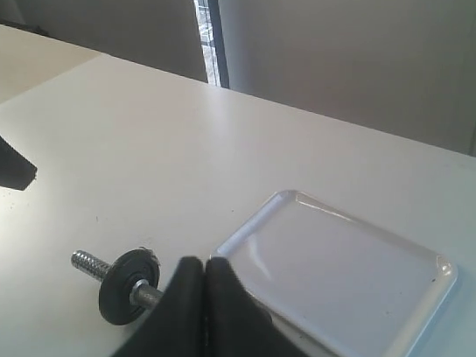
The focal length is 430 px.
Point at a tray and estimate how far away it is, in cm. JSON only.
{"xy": [339, 280], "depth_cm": 54.1}
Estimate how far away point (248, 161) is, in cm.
76.8
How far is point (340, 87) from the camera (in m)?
1.25
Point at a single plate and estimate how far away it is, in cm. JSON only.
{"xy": [126, 287], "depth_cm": 51.1}
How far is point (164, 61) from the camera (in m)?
1.83
